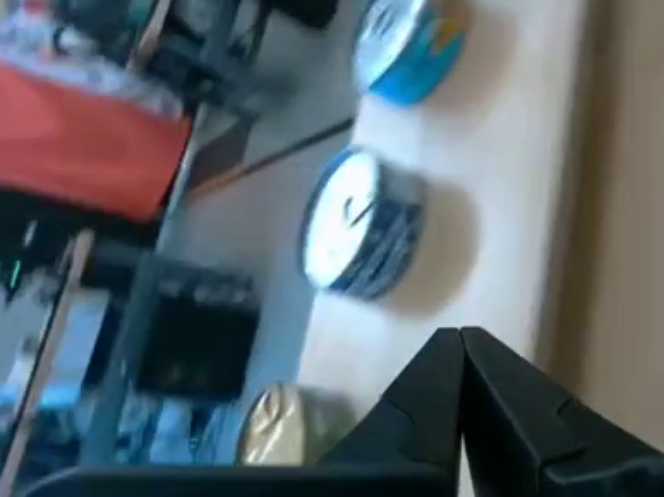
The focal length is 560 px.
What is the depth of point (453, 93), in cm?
31.8
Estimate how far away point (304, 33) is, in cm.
352.0
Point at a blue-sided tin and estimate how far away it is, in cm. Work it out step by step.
Pixel: (366, 204)
Edges: (337, 289), (385, 163)
Size in pixels = sqrt((385 - 337)^2 + (289 - 163)^2) = 135 px
Physical size: about 7.3 cm
Depth = focal length * physical size / size in pixels = 560 * 7.3 / 135 = 30.3 cm
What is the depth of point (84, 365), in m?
2.726
